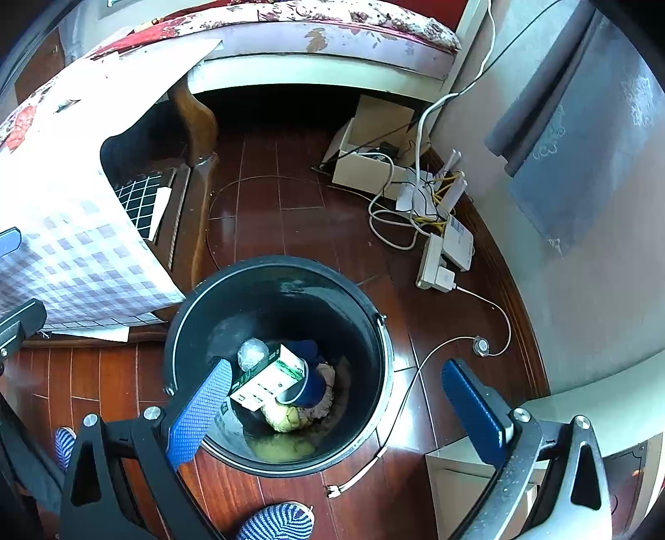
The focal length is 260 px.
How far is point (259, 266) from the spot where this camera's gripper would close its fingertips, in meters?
0.190

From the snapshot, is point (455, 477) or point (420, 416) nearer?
point (455, 477)

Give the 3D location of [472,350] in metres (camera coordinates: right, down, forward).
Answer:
(0.331, 0.155, 0.537)

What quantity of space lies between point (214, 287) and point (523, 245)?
0.687 metres

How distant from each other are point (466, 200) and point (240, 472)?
36.40 inches

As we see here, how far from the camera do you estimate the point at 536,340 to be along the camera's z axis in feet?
1.647

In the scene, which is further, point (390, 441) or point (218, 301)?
point (390, 441)

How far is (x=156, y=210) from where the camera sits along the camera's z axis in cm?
48.2

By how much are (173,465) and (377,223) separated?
67.7 cm

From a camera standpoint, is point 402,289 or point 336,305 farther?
point 402,289

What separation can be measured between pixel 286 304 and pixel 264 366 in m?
0.103

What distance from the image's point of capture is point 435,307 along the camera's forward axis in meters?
0.577

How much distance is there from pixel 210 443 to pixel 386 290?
47.7 cm

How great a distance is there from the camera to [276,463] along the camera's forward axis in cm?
19.7

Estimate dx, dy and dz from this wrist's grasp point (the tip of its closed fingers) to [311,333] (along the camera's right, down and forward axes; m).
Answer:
(-0.041, 0.045, 0.304)

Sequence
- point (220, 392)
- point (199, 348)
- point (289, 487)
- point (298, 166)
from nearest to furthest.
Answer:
point (220, 392), point (199, 348), point (289, 487), point (298, 166)

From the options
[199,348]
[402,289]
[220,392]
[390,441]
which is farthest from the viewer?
[402,289]

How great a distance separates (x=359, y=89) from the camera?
66.7cm

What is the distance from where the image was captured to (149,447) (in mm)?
47

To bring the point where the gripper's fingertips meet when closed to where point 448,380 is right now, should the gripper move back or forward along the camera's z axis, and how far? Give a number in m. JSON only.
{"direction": "back", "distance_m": 0.032}

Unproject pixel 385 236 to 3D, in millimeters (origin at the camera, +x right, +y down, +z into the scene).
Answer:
(134, -132, 653)

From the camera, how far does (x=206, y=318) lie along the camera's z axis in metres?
0.287

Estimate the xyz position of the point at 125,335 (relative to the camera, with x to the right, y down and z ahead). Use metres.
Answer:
(-0.378, 0.088, 0.340)

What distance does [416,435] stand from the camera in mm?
436

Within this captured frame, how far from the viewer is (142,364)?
1.340 feet

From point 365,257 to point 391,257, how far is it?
0.224ft

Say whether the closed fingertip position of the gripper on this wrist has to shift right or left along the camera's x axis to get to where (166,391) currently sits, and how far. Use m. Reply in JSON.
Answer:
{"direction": "left", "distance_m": 0.168}
